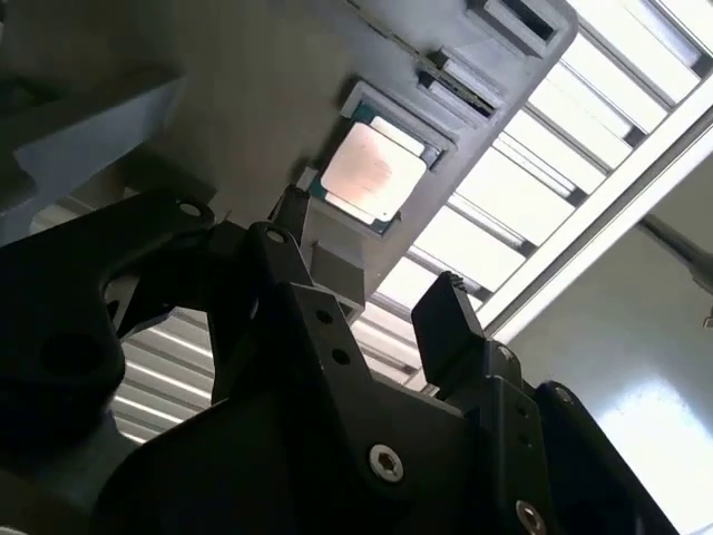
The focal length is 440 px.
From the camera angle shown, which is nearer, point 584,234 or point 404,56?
point 404,56

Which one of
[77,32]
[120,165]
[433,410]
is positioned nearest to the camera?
[433,410]

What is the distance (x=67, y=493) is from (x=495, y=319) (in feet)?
0.899

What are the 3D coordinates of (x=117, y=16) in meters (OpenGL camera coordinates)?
(-0.105, 0.110, -0.192)

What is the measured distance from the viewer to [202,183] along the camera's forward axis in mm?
232

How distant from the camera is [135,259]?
0.083 meters

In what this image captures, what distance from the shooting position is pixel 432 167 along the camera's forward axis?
0.720ft

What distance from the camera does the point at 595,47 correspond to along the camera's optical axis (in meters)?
0.207

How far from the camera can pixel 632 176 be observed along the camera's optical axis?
0.241 metres

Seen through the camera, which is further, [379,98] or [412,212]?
[412,212]

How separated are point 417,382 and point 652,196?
18.9 cm

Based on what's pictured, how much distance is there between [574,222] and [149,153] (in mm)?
237

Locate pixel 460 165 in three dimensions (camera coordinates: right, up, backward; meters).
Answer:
(0.054, 0.052, -0.227)

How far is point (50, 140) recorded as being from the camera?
0.373 ft

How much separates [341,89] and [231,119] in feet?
0.184

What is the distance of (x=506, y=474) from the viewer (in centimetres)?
7.2

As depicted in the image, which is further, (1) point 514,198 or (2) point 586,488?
(1) point 514,198

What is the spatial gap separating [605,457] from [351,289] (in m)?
0.156

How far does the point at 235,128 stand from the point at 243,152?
0.040ft

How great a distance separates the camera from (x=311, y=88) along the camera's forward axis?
20.8 centimetres

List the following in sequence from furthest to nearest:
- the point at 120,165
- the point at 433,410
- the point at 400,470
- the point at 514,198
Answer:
the point at 514,198, the point at 120,165, the point at 433,410, the point at 400,470

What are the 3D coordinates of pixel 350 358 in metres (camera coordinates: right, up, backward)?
(-0.001, -0.016, -0.079)

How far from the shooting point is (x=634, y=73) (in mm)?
214
